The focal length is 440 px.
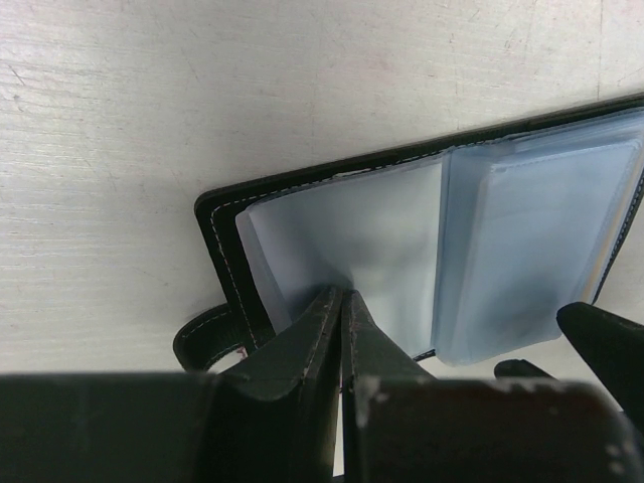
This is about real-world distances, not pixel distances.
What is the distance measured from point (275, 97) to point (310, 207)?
0.033 m

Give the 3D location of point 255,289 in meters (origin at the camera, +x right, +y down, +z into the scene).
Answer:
(-0.021, 0.015, 0.140)

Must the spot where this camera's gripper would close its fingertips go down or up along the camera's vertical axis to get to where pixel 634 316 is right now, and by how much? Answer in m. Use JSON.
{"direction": "down", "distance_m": 0.023}

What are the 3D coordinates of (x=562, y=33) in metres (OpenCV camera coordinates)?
(0.069, -0.059, 0.118)

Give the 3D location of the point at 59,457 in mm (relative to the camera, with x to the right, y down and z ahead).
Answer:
(-18, 15, 31)

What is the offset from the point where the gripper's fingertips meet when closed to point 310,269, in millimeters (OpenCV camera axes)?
(-11, -10, -8)

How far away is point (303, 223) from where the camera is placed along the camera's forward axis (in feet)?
0.431

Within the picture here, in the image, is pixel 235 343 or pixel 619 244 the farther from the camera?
pixel 619 244

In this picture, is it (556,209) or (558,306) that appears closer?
(556,209)

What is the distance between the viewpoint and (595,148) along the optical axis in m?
0.125

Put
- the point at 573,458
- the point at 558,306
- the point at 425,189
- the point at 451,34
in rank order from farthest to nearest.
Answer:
the point at 558,306, the point at 425,189, the point at 451,34, the point at 573,458

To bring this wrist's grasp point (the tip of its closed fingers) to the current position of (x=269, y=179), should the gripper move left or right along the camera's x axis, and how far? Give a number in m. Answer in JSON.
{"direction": "left", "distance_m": 0.021}

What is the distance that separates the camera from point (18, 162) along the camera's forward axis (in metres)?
0.105

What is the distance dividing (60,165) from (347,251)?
0.264 ft

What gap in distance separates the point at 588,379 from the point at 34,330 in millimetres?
282

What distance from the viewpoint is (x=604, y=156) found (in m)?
0.128

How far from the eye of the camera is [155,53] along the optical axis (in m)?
0.098

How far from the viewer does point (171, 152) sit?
11.2 cm

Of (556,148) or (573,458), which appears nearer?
(573,458)

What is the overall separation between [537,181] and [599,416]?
0.366ft

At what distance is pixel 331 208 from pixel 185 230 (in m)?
0.042

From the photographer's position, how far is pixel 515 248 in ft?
0.465

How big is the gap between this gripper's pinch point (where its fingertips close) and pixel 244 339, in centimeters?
3.6

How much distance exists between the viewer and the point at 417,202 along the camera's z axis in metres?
0.137

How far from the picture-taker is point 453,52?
0.375 ft

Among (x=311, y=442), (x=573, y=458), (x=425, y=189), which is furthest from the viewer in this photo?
(x=425, y=189)

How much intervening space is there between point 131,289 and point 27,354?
3.8cm
